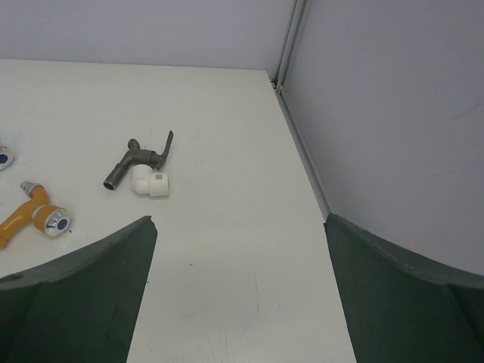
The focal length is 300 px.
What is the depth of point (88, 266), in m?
0.085
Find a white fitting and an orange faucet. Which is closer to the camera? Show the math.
White fitting: at (147, 181), depth: about 44.9 cm
Orange faucet: at (51, 219), depth: about 37.9 cm
Comparison: 37.9 < 44.9
Closer to the camera: orange faucet
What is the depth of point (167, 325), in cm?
35.4
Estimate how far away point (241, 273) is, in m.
0.411
